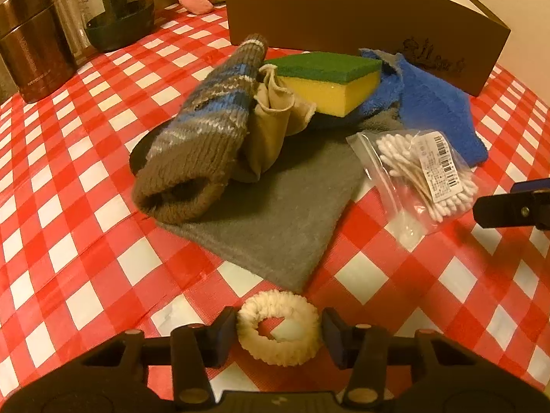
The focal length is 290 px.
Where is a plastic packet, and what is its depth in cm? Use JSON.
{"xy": [425, 185], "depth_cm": 18.5}
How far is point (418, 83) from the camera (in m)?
0.237
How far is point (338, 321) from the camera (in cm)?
12.3
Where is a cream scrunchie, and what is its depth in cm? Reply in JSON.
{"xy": [269, 303], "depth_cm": 16.0}
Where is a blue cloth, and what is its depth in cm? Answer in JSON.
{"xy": [430, 103], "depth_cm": 22.6}
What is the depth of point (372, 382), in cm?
6.6
